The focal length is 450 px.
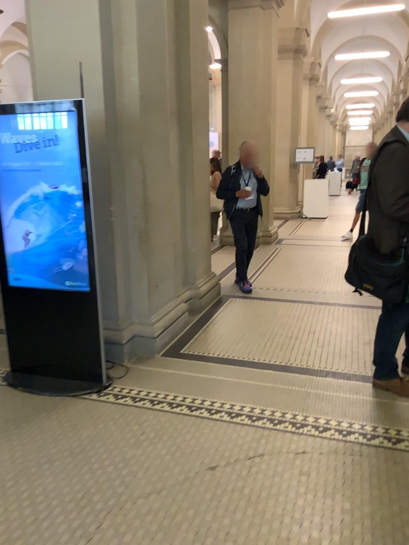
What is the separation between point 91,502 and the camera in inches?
78.4

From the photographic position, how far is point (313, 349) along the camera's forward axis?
11.8 ft

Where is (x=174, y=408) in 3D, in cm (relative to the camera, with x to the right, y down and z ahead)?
(-19, 84, 275)

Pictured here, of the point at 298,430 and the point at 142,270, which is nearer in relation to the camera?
the point at 298,430

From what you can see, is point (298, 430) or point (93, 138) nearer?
point (298, 430)

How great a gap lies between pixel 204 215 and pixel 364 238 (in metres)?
2.35

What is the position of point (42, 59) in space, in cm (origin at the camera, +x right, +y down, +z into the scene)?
(-112, -146, 312)

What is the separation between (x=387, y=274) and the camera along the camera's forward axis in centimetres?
256

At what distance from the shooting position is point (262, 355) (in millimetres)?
3506

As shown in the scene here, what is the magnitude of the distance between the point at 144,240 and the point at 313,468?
1.98 metres

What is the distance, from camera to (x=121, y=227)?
3.35 meters

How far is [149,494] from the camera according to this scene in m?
2.04

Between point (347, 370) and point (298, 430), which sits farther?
point (347, 370)

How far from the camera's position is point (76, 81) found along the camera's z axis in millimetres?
3105

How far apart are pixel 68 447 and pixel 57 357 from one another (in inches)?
31.9

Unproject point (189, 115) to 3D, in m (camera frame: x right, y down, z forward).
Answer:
(-0.15, -1.47, 4.27)

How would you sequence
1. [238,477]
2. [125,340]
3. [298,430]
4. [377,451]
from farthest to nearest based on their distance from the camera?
[125,340] → [298,430] → [377,451] → [238,477]

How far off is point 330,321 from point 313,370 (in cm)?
105

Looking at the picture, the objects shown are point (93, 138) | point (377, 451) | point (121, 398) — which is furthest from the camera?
point (93, 138)

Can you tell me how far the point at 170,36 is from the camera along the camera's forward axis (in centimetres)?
402

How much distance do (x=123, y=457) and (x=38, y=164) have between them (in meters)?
1.81

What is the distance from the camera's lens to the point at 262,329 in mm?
4039

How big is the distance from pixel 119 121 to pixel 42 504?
239 centimetres
